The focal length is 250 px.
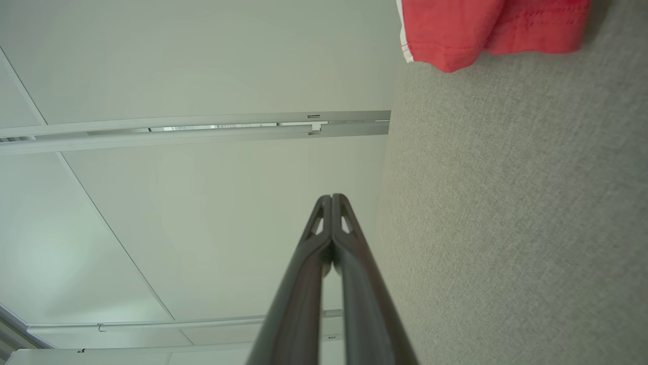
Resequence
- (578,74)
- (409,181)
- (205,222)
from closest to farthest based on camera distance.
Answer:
(578,74)
(409,181)
(205,222)

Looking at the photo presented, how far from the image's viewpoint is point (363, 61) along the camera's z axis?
0.634m

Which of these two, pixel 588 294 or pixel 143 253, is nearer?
pixel 588 294

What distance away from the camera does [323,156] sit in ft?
2.520

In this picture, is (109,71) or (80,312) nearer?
(109,71)

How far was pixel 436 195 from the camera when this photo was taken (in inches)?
9.57

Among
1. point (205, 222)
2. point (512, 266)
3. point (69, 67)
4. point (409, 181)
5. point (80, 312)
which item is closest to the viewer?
point (512, 266)

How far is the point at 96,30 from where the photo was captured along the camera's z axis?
0.548 metres

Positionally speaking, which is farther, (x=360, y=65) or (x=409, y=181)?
(x=360, y=65)

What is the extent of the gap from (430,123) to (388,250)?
23.0 centimetres

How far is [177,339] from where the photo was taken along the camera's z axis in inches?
50.45

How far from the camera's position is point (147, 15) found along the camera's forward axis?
54.2 cm

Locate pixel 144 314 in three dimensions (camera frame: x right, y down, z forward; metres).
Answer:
(-0.854, 0.624, 1.154)

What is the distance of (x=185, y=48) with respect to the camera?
587 mm

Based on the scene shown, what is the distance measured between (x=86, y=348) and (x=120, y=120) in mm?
1461

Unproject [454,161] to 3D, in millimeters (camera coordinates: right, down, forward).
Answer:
(111, -18, 212)

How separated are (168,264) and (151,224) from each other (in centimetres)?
21.6

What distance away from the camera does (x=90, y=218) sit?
2.724ft

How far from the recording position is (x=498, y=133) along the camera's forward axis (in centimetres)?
16.2

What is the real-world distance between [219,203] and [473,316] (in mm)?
791

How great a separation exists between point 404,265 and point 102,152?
86.6 cm

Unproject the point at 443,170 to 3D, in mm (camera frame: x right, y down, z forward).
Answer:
(110, -11, 230)

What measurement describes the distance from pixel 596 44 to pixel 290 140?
669 mm
